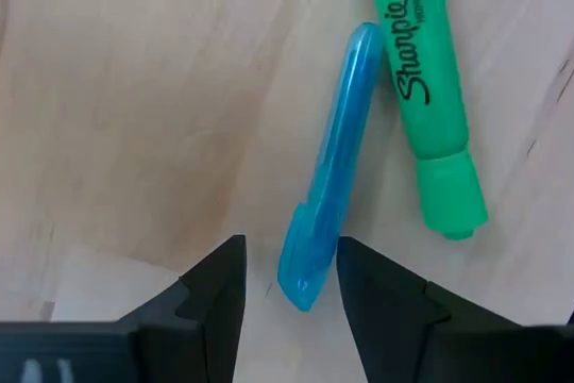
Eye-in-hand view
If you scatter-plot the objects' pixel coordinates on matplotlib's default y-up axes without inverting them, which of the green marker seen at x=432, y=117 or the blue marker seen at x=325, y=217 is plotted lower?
The green marker.
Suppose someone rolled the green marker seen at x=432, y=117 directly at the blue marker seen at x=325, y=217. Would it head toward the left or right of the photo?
Left.
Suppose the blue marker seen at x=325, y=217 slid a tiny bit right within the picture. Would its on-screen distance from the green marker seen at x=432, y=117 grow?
No.
